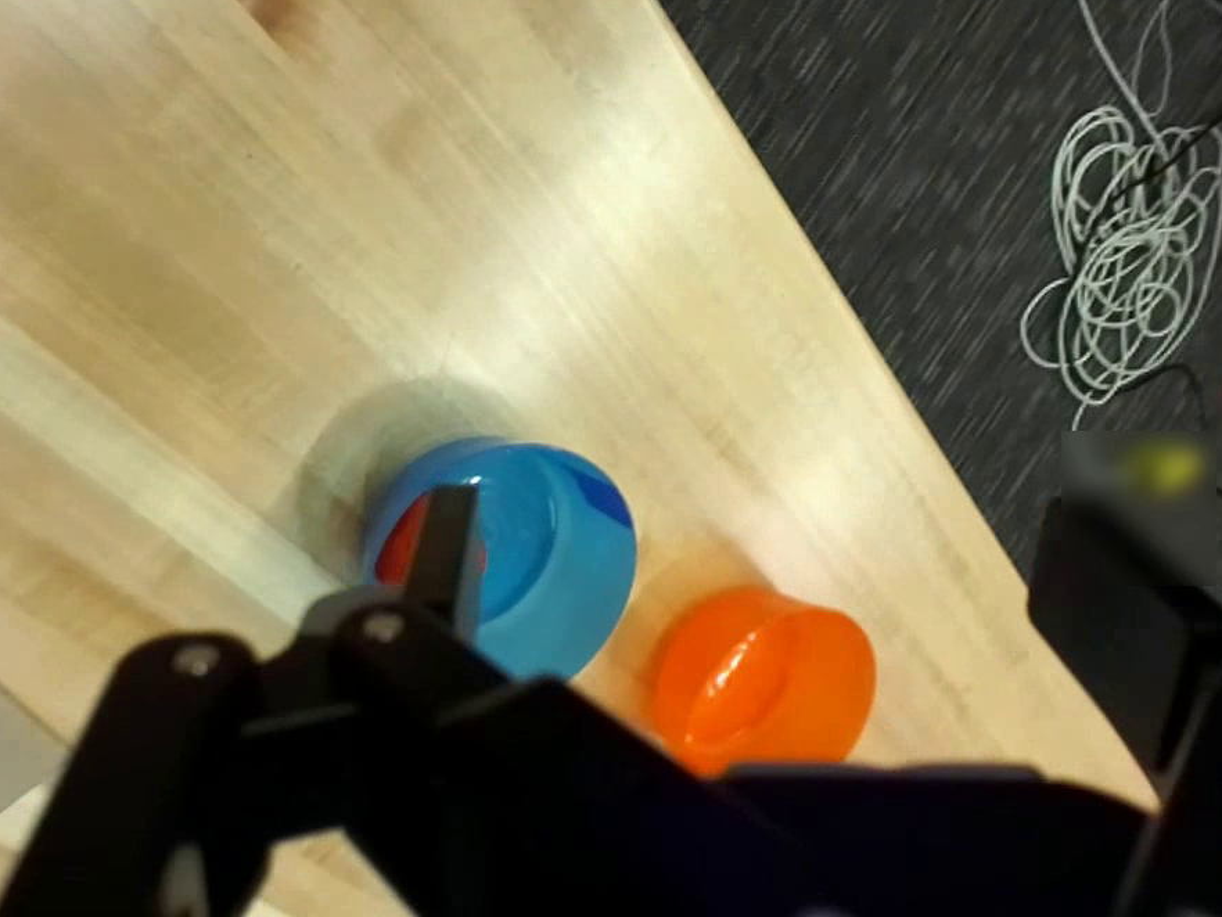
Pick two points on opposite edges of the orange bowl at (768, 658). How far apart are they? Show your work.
True size ≈ 11.9 cm
Opposite edges: (653, 688), (874, 664)
Apparent size = √((874 − 653)² + (688 − 664)²) = 222 px
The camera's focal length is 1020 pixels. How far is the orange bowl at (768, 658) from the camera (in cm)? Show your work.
Distance from the camera = focal length × true size ÷ apparent size = 1020 × 11.9 ÷ 222 = 54.7 cm
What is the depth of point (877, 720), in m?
0.616
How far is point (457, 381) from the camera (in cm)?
42.7
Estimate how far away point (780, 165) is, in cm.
178.1
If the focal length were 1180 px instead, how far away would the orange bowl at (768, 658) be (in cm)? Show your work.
Distance from the camera = focal length × true size ÷ apparent size = 1180 × 11.9 ÷ 222 = 63.3 cm
